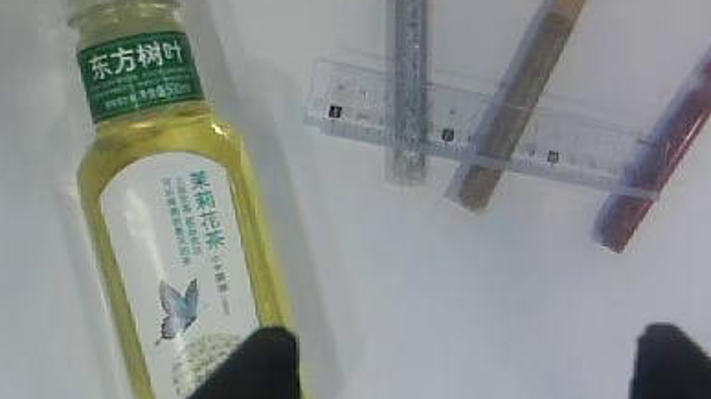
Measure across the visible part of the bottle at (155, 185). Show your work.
True span ≈ 6.0 cm
Edges: (84, 204), (251, 160)
Span in the image = sqrt((251 - 84)^2 + (204 - 160)^2) = 173 px
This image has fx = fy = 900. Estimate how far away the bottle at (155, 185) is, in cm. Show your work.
Distance = focal length * true span / span in the image = 900 * 6.0 / 173 = 31.2 cm
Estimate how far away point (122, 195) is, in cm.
31.9
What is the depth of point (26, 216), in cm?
36.5
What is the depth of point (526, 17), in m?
0.42
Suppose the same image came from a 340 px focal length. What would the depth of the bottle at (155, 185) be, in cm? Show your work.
Distance = focal length * true span / span in the image = 340 * 6.0 / 173 = 11.8 cm
